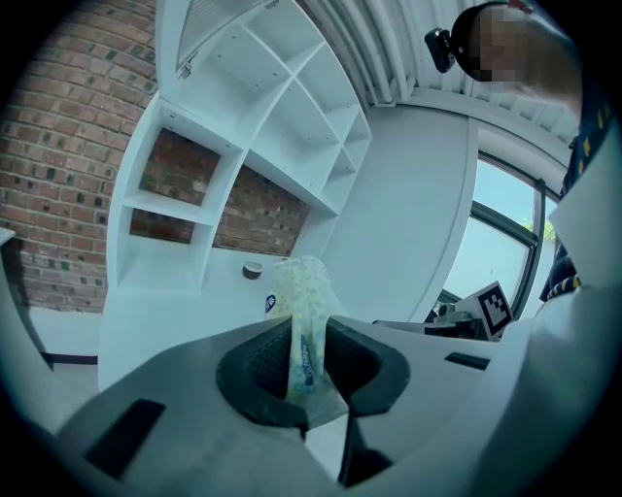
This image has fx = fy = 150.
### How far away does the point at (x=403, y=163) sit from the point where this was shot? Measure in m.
1.010 m

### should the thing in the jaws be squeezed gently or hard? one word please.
gently

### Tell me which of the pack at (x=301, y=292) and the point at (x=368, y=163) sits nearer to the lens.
the pack at (x=301, y=292)

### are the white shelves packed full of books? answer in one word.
no

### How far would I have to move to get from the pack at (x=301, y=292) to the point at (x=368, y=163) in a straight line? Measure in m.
1.400 m

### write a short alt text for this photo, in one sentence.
a gripper holds a pale patterned packet in front of white shelves and a brick wall.

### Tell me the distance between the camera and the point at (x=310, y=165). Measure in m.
0.754 m

